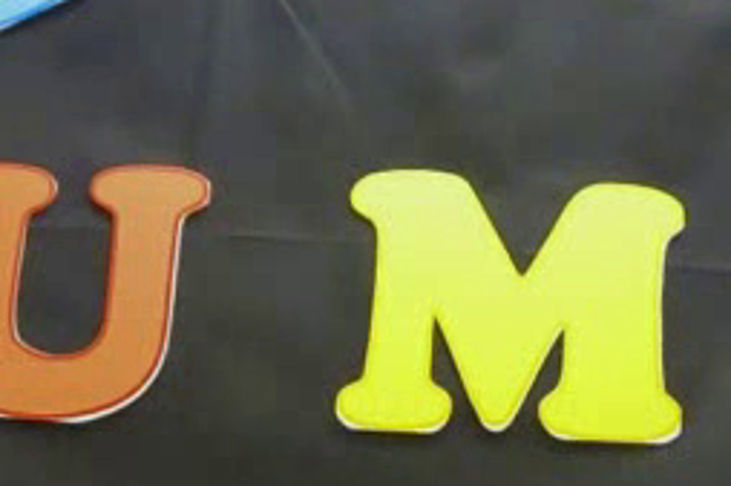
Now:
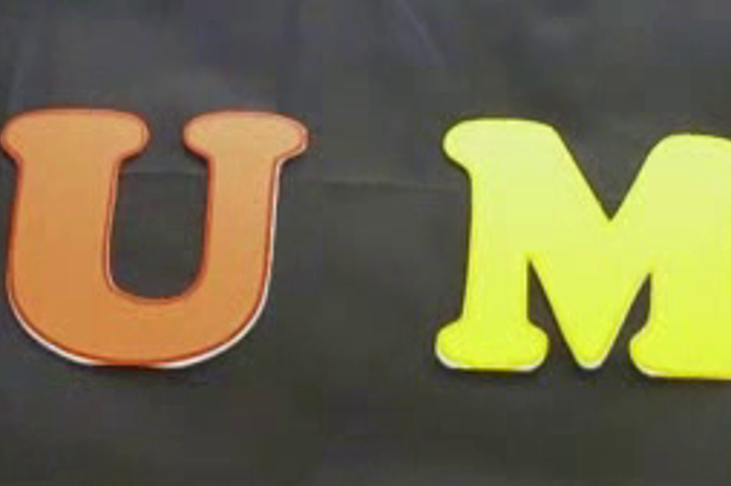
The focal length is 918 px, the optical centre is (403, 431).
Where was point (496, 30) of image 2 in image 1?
[411, 75]
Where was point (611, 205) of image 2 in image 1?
[524, 259]
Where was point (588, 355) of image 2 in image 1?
[494, 417]
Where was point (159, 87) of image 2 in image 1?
[71, 139]
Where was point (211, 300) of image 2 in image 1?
[112, 356]
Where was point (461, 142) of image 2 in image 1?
[368, 194]
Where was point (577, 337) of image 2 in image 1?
[482, 399]
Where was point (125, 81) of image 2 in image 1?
[38, 133]
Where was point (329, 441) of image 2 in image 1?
out of view
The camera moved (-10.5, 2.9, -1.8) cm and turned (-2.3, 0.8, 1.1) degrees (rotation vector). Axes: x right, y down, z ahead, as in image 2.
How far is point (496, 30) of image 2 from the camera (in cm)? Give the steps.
Same point in image 1: (411, 75)
Lens distortion: too large to triangulate
Depth ≈ 82.4 cm
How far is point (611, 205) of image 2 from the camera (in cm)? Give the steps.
Same point in image 1: (524, 259)
Lens distortion: too large to triangulate
Depth ≈ 85.5 cm
